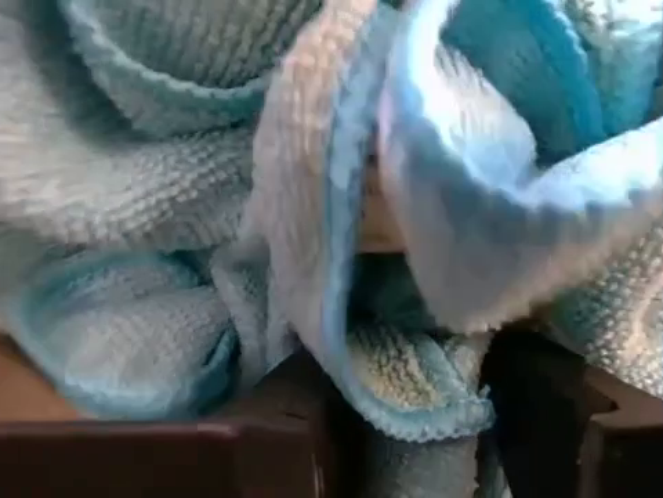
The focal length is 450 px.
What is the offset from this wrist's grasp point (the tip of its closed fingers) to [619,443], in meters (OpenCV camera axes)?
(0.010, 0.004, -0.059)

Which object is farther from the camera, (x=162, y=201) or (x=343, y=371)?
(x=162, y=201)

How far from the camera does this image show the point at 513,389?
0.257ft

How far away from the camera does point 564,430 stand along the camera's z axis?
61 millimetres

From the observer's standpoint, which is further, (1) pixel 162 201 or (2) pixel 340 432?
(1) pixel 162 201

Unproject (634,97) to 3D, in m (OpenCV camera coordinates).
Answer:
(0.049, -0.025, 0.068)

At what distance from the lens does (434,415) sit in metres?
0.07

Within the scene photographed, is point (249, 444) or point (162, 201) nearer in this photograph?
point (249, 444)

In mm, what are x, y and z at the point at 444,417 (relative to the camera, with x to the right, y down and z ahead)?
(19, 28, 73)

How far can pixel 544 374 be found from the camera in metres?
0.07

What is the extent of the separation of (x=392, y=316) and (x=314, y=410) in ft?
0.09

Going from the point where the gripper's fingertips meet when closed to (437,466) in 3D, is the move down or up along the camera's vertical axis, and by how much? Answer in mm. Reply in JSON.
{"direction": "down", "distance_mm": 19}

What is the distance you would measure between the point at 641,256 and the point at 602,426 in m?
0.03

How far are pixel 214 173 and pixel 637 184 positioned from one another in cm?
7.9

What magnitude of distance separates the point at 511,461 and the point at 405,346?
31 millimetres

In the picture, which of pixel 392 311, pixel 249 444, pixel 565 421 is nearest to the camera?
pixel 249 444

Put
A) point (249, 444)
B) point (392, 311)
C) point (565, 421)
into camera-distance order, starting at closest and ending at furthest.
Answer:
1. point (249, 444)
2. point (565, 421)
3. point (392, 311)

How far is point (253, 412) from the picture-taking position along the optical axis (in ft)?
0.20

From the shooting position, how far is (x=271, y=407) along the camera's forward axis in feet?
0.20

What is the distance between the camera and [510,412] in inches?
3.14

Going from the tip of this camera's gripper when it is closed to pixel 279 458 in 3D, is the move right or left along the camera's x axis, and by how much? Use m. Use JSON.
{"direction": "left", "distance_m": 0.028}

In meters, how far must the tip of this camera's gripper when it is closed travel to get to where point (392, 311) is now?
0.03

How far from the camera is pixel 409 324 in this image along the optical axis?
8.1 cm

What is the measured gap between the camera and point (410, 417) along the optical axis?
7.2 centimetres

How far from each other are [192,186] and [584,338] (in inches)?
3.31

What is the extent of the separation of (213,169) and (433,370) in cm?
6.1

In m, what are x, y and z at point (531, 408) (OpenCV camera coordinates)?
(0.033, 0.027, 0.071)
